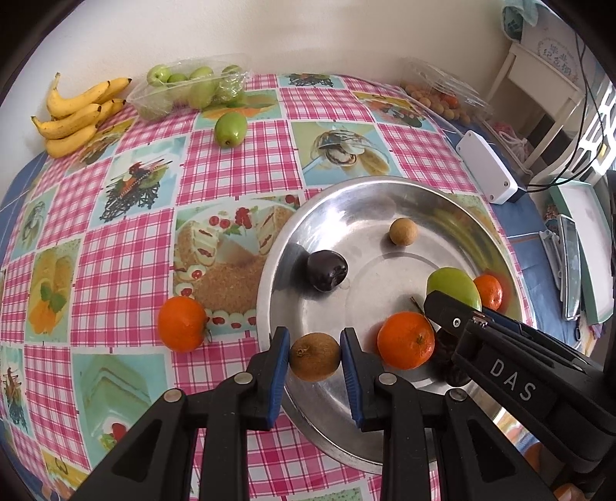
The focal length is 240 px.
**Depth of the surface at (288, 149) from the viewer (cm)?**
About 23.3 centimetres

**How far from the surface at (264, 254) is the surface at (288, 149) (cm)?**
About 13.0 centimetres

**I'm trying to tell which is farther from the camera, the surface at (272, 265) or the surface at (314, 295).**
The surface at (314, 295)

**What's the camera depth reading for the surface at (322, 241) (cm)?**
About 18.2 centimetres

**Give the depth of the surface at (414, 189) relative to the camera. (Unit: cm)**
About 19.1 centimetres

**camera to the surface at (264, 254) distance pls
(Unit: cm)**
About 18.3 centimetres

